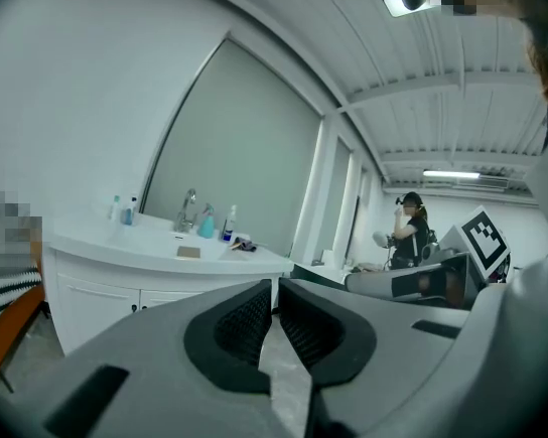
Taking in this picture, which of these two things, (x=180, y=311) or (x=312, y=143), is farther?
(x=312, y=143)

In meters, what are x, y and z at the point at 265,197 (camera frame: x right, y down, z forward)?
(-0.083, -0.205, 1.463)

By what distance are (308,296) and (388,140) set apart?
3386 millimetres

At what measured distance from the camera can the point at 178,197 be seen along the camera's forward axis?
3.200ft

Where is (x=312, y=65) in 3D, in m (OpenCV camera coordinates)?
(0.451, -1.674, 1.183)

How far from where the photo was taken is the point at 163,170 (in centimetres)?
87.2

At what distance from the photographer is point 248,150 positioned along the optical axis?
125.7 cm

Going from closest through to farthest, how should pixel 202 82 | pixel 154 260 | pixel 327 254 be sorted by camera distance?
pixel 154 260 < pixel 202 82 < pixel 327 254

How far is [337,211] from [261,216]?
1544mm

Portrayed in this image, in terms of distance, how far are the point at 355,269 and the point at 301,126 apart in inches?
104.23

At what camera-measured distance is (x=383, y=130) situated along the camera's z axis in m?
2.065

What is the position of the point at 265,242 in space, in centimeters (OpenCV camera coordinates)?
(-8.7, 24.0, 155.9)

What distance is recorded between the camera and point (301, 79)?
1310mm

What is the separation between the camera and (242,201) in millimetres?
1312

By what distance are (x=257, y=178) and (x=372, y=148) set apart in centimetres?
244.9

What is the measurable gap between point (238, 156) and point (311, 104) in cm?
132.3

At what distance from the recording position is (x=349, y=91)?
5.163 feet

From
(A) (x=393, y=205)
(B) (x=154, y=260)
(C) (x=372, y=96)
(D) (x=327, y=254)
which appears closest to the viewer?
(B) (x=154, y=260)

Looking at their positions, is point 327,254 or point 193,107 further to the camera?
point 327,254

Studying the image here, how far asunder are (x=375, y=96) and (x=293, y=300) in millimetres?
2396

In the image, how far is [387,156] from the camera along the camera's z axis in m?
2.628

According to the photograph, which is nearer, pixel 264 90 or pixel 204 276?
pixel 204 276

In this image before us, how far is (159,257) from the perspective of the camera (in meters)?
0.393
